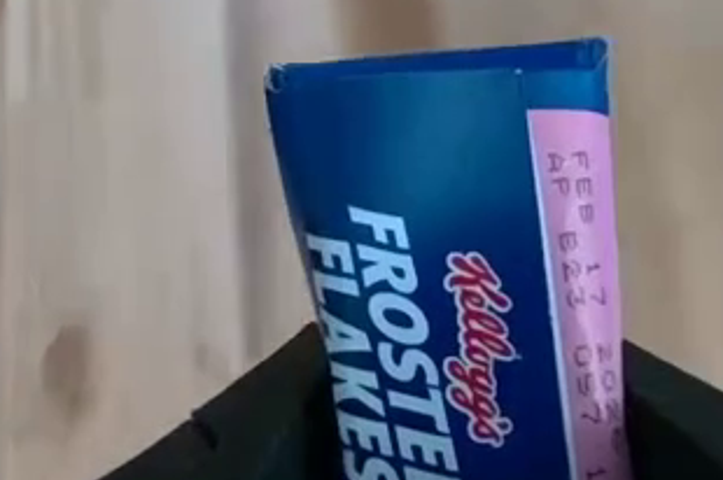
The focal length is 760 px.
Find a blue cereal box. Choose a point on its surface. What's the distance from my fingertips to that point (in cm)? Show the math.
Where the fingertips would meet: at (463, 353), depth ≈ 10.9 cm
Blue cereal box: at (446, 161), depth ≈ 7.5 cm
Forward = object depth - fingertip depth = 7.5 - 10.9 = -3.4 cm
Right of the fingertips ≈ -0.5 cm
Down from the fingertips ≈ -2.5 cm
Total distance = √(forward² + right² + down²) = √((-3.4)² + (-0.5)² + (-2.5)²) = 4.2 cm
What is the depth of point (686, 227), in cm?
30.6
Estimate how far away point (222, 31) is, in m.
0.31
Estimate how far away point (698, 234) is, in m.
0.31
